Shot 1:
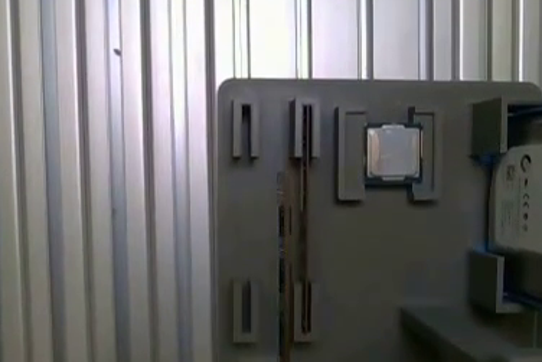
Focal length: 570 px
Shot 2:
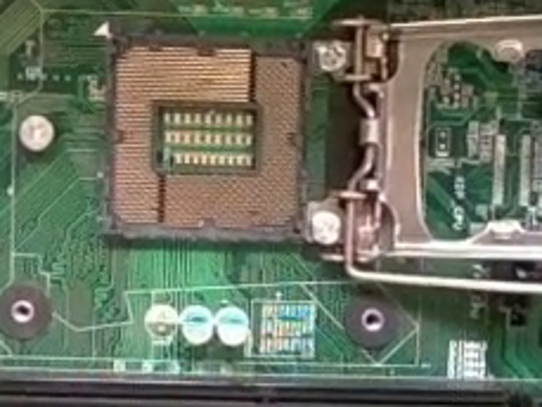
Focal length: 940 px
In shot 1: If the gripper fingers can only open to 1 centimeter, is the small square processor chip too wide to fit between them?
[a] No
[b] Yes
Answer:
b
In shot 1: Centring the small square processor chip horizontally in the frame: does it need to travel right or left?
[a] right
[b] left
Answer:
b
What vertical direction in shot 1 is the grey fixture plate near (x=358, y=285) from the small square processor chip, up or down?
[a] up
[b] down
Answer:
b
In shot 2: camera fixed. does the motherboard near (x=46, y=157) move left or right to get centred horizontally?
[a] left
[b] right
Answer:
b
